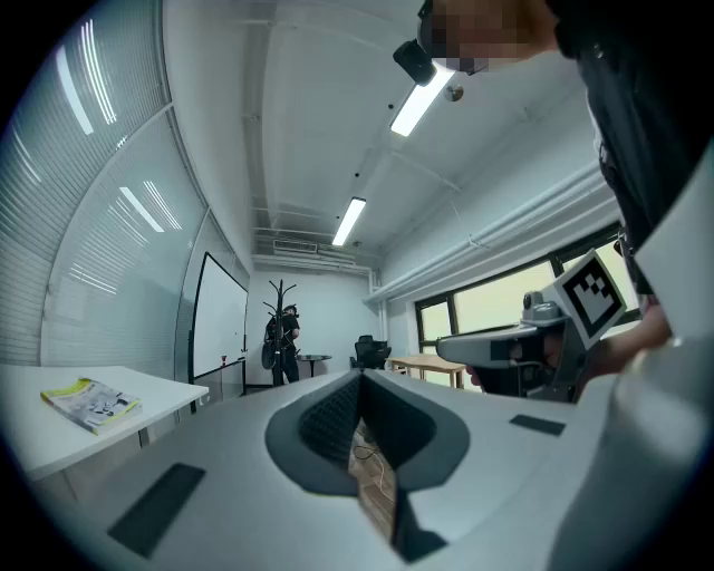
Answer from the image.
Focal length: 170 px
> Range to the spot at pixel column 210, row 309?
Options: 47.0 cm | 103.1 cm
103.1 cm
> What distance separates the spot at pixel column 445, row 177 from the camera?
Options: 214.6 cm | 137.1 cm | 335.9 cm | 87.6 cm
214.6 cm
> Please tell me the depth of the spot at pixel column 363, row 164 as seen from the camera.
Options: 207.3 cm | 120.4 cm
207.3 cm
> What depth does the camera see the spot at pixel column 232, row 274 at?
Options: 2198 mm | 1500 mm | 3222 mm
2198 mm
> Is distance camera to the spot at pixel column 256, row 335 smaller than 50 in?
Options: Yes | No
No
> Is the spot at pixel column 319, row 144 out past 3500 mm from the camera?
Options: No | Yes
No
